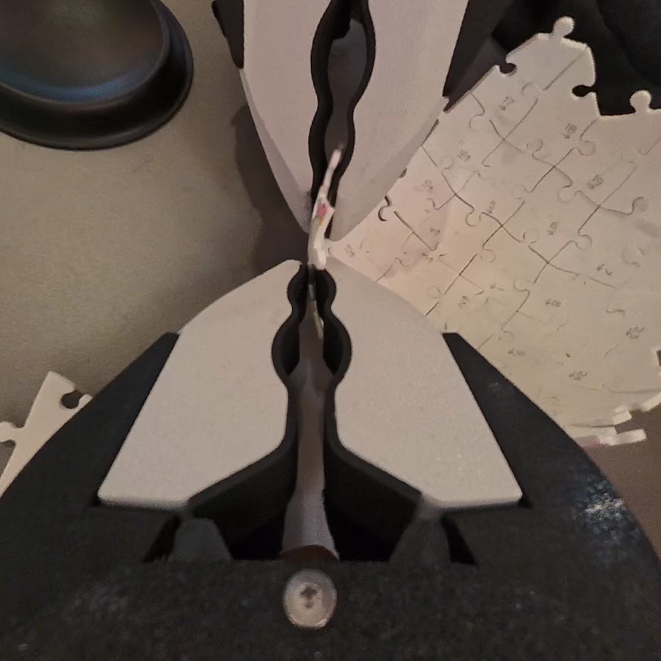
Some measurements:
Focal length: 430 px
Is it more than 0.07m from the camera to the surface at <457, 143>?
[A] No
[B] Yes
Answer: B
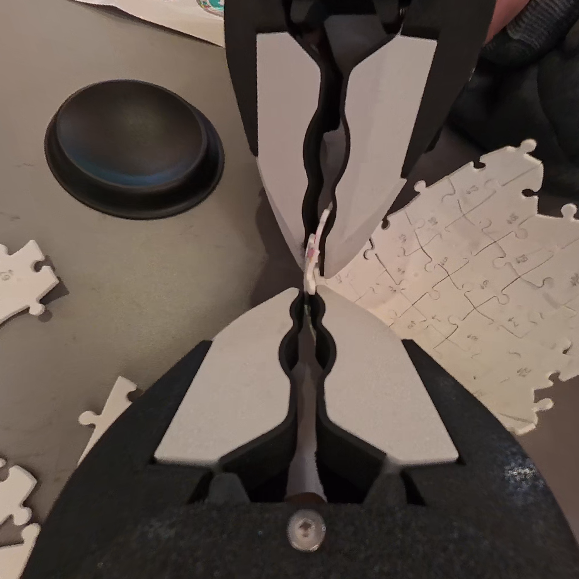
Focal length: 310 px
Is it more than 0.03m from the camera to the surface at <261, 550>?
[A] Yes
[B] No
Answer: A
